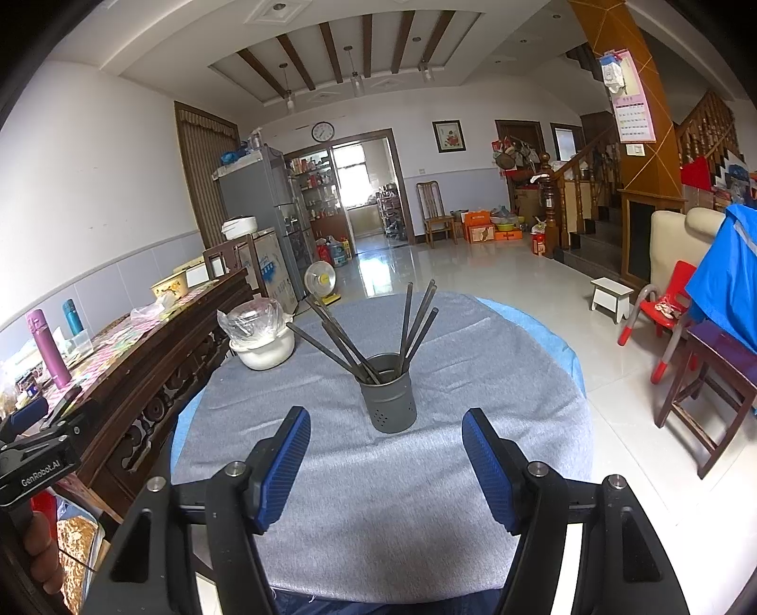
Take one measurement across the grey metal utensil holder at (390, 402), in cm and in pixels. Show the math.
Actual size ~ 12.3 cm
Opposite edges: (376, 355), (401, 431)
Apparent size = sqrt((401 - 376)**2 + (431 - 355)**2) = 80 px
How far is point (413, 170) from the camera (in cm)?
407.6
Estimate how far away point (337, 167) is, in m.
4.119
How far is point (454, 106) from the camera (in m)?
3.551
